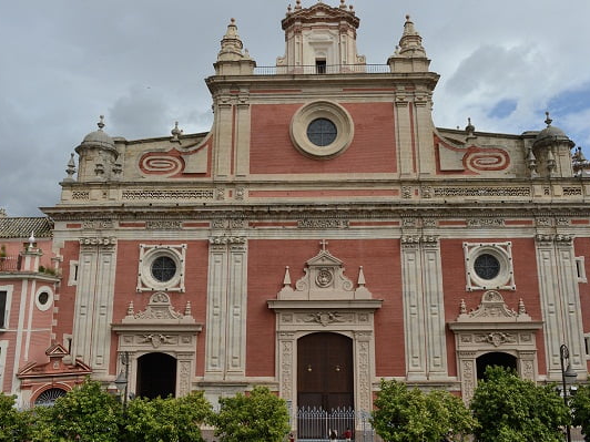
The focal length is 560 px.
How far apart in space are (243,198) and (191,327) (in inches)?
231

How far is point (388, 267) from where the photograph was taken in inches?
933

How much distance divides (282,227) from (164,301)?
19.1 ft

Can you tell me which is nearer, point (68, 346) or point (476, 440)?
point (476, 440)

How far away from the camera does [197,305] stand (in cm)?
2363

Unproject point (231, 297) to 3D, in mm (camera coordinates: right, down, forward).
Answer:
(-2668, 3203, 23579)

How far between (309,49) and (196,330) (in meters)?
14.6

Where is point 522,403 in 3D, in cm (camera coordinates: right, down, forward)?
(657, 527, 1618)

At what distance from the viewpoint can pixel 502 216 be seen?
23.9 m

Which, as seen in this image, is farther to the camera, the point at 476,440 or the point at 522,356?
the point at 522,356

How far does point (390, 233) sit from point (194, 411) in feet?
37.4

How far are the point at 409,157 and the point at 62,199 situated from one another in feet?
50.2

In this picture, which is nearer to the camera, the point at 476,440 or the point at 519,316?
the point at 476,440

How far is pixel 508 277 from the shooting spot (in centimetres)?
2340

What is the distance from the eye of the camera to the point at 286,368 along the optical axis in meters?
22.7

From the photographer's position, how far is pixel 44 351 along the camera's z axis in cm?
2295

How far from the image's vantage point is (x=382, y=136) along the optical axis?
994 inches

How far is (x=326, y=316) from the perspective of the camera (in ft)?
75.9

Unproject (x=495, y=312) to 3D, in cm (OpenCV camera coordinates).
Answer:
(820, 377, 2300)

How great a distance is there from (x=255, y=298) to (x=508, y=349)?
10.5 metres

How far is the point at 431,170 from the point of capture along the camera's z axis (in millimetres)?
24574
